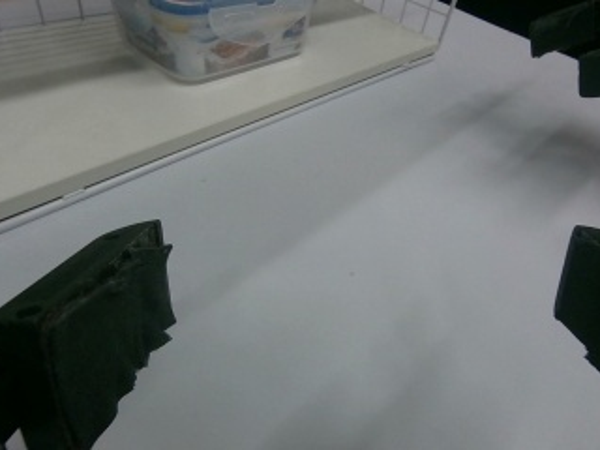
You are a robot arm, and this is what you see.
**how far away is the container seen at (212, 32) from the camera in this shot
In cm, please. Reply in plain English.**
Depth: 23.9 cm.

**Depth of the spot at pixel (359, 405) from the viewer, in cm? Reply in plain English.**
Roughly 14.7 cm from the viewpoint.

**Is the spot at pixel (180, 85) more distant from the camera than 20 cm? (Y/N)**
Y

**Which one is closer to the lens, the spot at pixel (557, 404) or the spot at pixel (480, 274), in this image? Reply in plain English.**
The closer one is the spot at pixel (557, 404).

